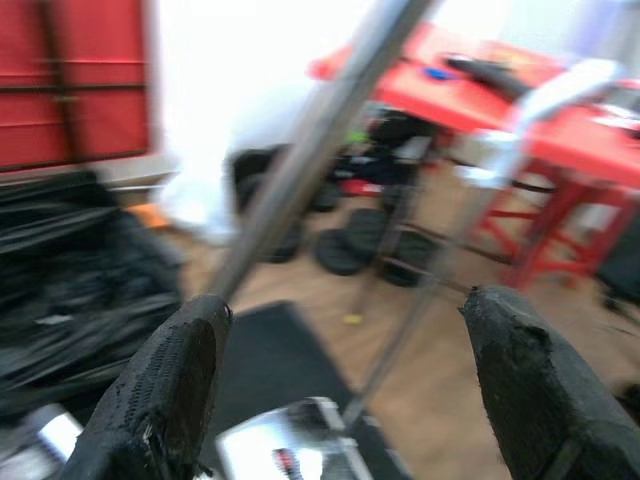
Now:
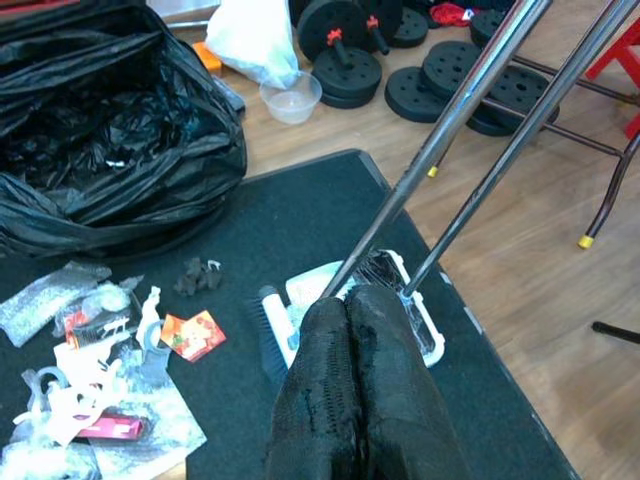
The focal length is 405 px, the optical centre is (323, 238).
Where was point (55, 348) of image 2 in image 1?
out of view
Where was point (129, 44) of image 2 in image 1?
[85, 217]
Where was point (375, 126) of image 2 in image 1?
[301, 279]
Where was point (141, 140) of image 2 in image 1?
[83, 296]
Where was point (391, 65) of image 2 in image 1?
[313, 227]
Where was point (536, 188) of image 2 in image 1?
[441, 331]
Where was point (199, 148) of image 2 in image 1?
[146, 307]
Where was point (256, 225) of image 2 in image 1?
hidden
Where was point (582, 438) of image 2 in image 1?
out of view
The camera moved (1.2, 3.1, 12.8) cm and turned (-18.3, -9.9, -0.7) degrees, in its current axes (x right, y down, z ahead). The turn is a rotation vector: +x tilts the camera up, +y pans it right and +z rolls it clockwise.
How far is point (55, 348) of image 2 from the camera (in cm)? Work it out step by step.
Match in image 1: out of view, so can't triangulate
Estimated depth ≈ 71.8 cm
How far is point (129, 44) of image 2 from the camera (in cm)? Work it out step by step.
Match in image 1: (85, 217)
Lens distortion: small
With the camera's turn undone = (85, 217) rotated by (18.3, 9.9, 0.7) degrees = (160, 85)
Shift in y = 85 − 44 = 41 px
Pixels from centre = 85 − 238 = -153 px
Depth = (focal length × move down − pixels from centre × move ahead) / shift = (405 × 3.1 − (-153) × 12.8) / 41 = (1255.5 − (-1958.4)) / 41 = 3213.9 / 41 = 78.4 cm
